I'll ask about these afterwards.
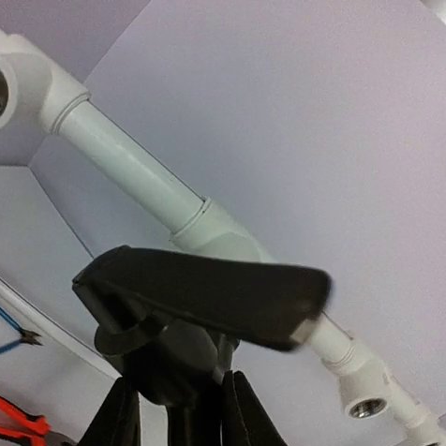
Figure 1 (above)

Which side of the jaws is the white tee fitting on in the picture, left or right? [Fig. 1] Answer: left
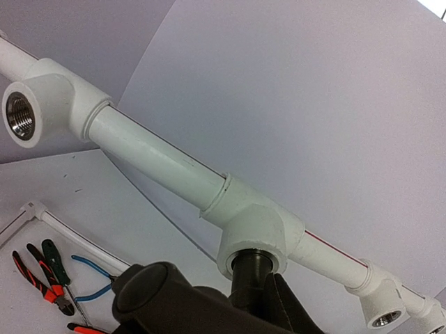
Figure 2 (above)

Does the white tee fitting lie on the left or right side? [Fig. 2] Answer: right
